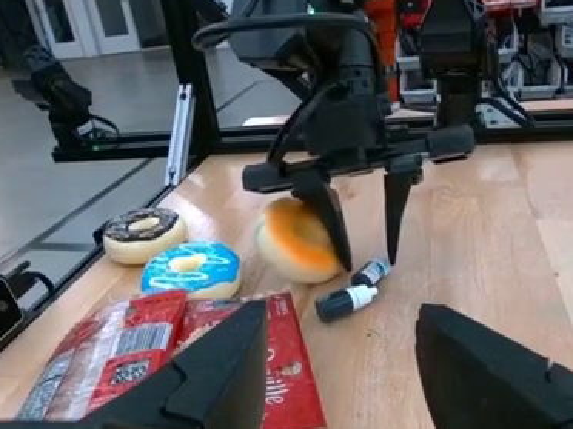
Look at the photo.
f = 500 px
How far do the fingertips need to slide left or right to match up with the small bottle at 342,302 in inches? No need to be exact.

Right: 1 inch.

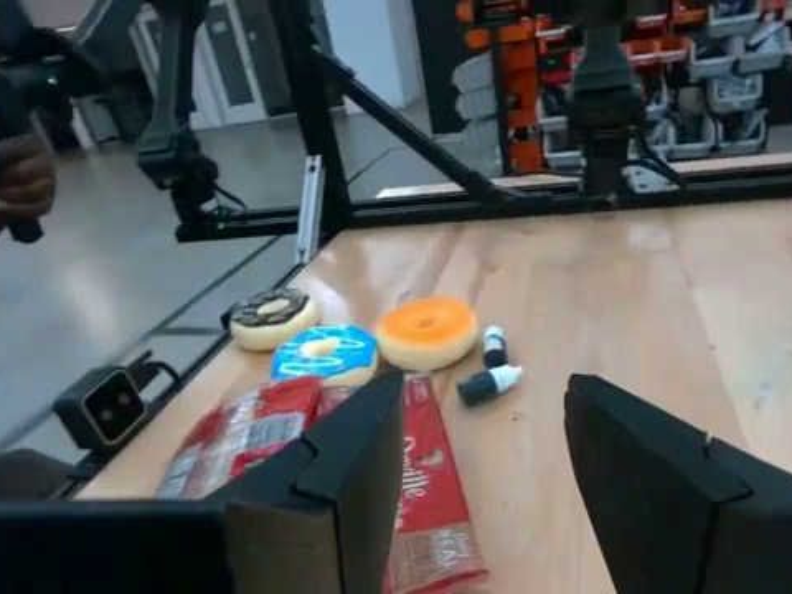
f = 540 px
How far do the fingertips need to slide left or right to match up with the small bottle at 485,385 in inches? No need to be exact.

Right: 1 inch.

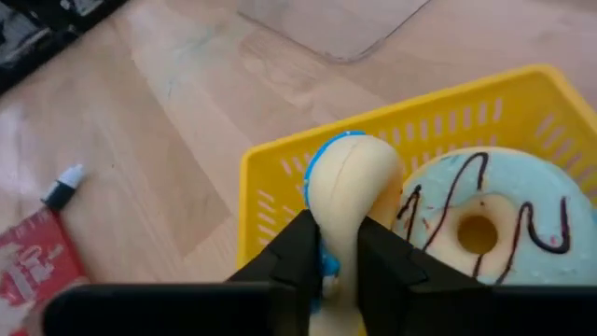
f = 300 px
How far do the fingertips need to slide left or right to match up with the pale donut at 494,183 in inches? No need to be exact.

Right: 3 inches.

